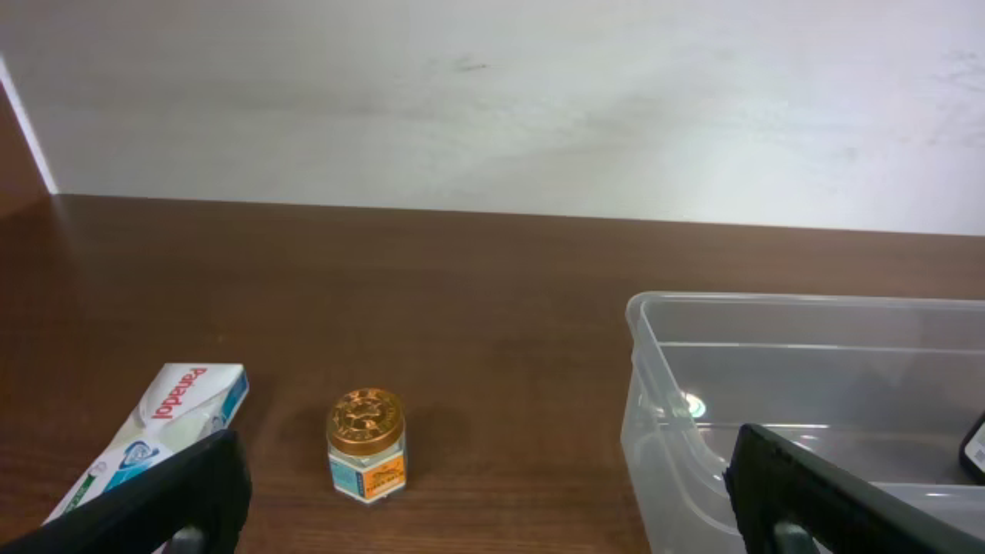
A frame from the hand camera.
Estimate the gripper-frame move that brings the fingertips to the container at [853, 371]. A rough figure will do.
9 inches right; 5 inches down; 7 inches forward.
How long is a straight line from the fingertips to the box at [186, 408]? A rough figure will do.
10 inches.
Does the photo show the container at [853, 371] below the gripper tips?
No.
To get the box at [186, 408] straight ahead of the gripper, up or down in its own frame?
Down.
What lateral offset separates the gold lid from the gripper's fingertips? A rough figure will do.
3 inches left.
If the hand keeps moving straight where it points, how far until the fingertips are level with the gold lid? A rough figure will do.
5 inches.
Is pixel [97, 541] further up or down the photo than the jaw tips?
Down.
